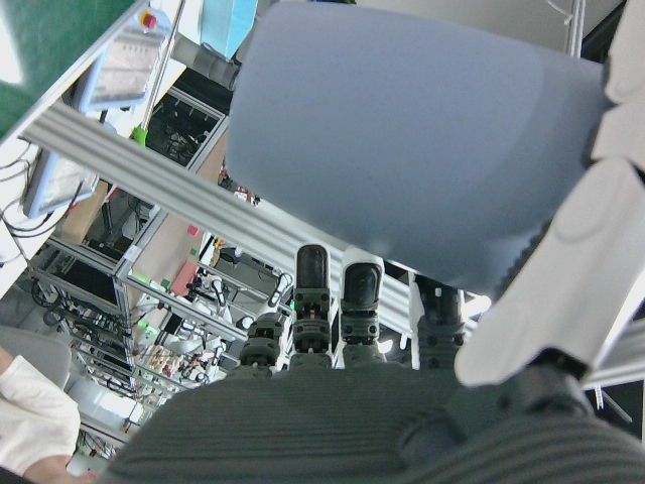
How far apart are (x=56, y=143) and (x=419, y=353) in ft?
1.885

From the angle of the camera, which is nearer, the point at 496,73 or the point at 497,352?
the point at 497,352

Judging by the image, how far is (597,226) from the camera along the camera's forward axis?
0.224 feet

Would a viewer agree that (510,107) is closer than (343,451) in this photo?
No

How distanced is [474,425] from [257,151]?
84 mm

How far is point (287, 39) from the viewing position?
0.381 feet

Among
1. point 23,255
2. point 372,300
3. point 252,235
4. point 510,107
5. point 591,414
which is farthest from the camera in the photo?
point 23,255

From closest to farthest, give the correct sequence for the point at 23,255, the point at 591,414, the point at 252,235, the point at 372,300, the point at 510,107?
the point at 591,414, the point at 510,107, the point at 372,300, the point at 252,235, the point at 23,255

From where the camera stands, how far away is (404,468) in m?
0.068

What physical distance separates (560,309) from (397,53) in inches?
2.75

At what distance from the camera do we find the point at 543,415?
0.208 ft

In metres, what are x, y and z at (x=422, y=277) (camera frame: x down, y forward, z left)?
(0.012, 0.167, -0.035)

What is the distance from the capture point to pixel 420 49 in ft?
0.355

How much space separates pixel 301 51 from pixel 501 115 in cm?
4.9

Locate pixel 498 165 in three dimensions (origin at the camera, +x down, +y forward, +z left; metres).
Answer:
(-0.018, 0.104, -0.039)

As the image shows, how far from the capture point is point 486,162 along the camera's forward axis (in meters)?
0.104

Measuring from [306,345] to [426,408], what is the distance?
13.0cm

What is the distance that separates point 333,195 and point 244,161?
0.088 ft

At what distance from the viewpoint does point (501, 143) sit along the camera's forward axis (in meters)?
0.103

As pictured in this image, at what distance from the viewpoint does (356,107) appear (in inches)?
4.31

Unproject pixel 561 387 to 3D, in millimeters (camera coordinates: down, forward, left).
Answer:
(20, 65, -33)

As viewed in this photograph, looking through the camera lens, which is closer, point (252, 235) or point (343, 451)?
point (343, 451)

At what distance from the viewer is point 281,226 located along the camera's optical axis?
0.592 m
